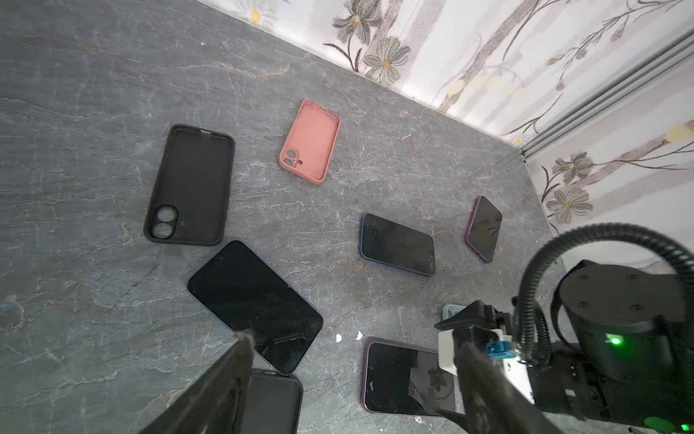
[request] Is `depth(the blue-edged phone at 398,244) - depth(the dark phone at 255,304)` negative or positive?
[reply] Positive
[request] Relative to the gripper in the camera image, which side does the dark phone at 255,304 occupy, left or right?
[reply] Left
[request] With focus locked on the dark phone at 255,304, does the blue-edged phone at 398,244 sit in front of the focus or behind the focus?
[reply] Behind the focus
